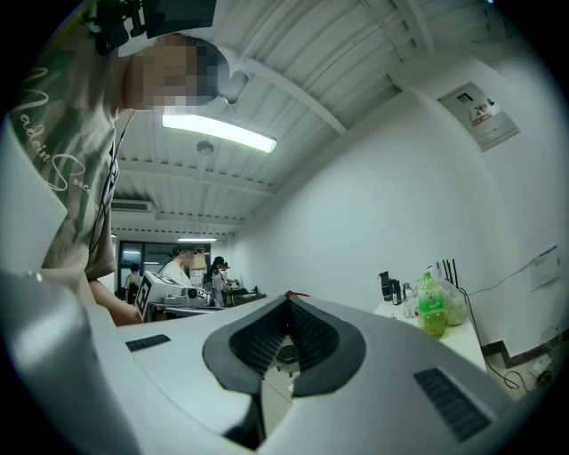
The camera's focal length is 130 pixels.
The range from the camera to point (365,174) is 129 centimetres.
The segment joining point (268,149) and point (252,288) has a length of 318 centimetres.
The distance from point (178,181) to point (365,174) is 299 centimetres.
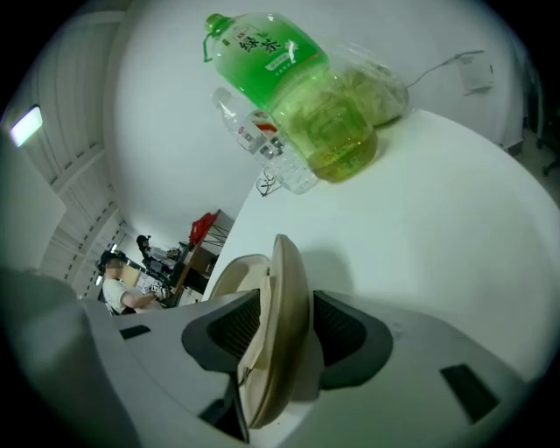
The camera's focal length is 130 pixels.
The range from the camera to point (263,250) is 24 centimetres.
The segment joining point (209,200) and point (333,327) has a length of 162 centimetres.
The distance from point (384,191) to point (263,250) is 20 centimetres.
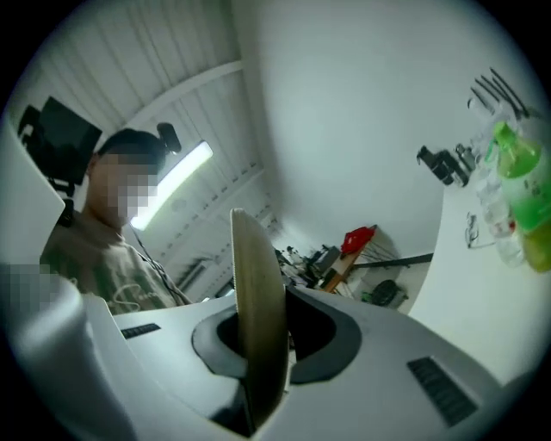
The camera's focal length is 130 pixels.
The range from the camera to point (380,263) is 176 centimetres.
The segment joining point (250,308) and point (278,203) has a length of 322 centimetres.
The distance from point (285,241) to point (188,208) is 373 centimetres.
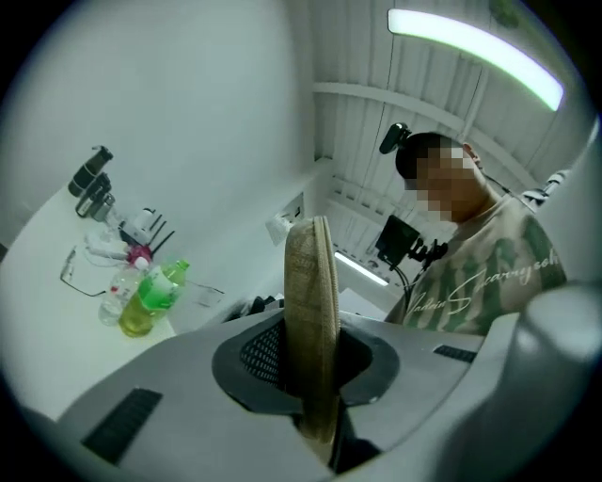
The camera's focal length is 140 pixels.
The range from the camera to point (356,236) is 274 centimetres.
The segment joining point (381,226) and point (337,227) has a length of 109 centimetres.
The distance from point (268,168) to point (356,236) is 214 centimetres.
